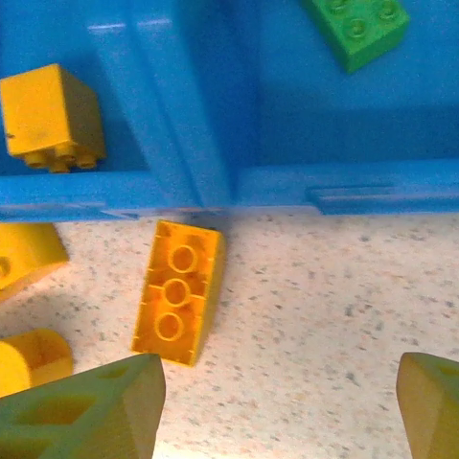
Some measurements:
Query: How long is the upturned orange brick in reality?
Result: Roughly 6.3 centimeters
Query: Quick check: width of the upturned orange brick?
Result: Roughly 3.6 centimeters
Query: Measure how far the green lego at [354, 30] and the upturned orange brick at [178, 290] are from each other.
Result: Roughly 14.7 centimeters
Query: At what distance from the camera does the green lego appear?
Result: Roughly 17.2 centimeters
